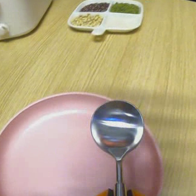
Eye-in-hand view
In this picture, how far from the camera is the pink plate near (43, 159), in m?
0.232

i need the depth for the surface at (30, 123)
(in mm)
255

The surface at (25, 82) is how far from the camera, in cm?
33.1

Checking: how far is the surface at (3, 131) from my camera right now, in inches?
9.1

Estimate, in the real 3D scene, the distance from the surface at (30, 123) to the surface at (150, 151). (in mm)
160

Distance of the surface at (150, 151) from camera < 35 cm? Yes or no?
Yes

